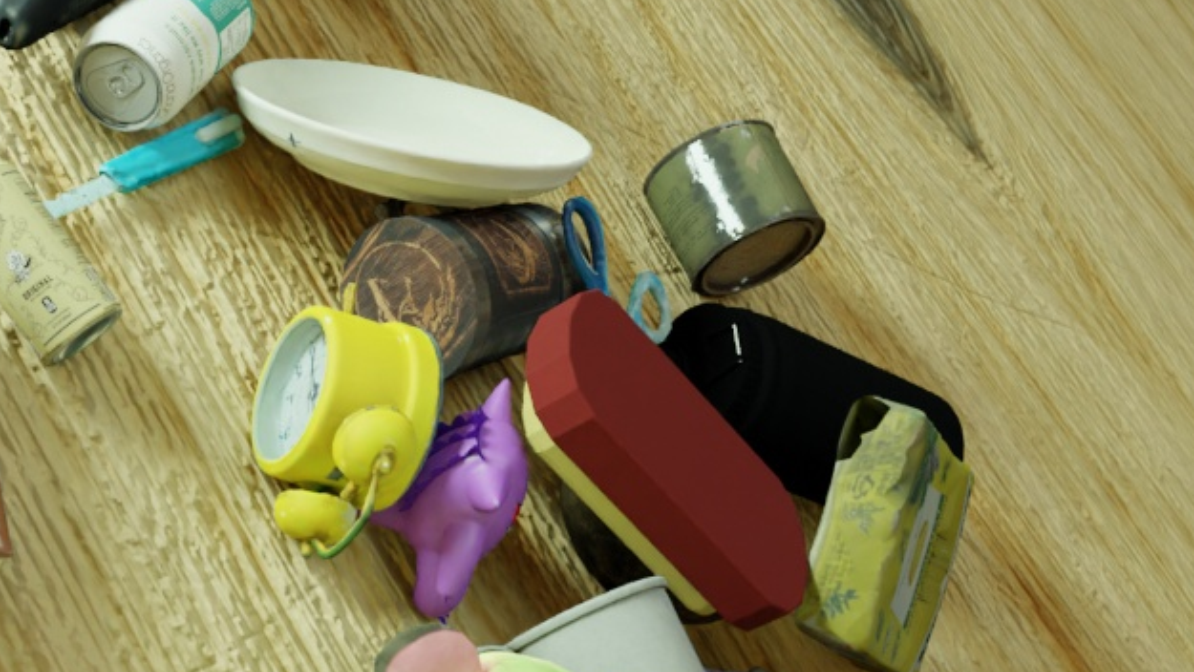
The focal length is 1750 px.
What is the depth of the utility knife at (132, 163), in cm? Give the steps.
Edge pixels: (44, 205), (243, 122)
Real size parallel to the image plane ≈ 9.8 cm
Size in pixels = √((243 - 44)² + (205 - 122)²) = 216 px
Depth = focal length × real size / size in pixels = 1750 × 9.8 / 216 = 79.4 cm
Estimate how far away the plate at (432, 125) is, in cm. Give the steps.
Edge pixels: (230, 80), (589, 161)
Real size parallel to the image plane ≈ 18.4 cm
Size in pixels = √((589 - 230)² + (161 - 80)²) = 368 px
Depth = focal length × real size / size in pixels = 1750 × 18.4 / 368 = 87.5 cm
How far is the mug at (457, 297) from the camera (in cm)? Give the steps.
Edge pixels: (341, 301), (607, 276)
Real size parallel to the image plane ≈ 13.1 cm
Size in pixels = √((607 - 341)² + (301 - 276)²) = 267 px
Depth = focal length × real size / size in pixels = 1750 × 13.1 / 267 = 85.9 cm
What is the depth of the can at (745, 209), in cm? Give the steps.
Edge pixels: (693, 137), (770, 280)
Real size parallel to the image plane ≈ 10.0 cm
Size in pixels = √((770 - 693)² + (280 - 137)²) = 162 px
Depth = focal length × real size / size in pixels = 1750 × 10.0 / 162 = 108.0 cm
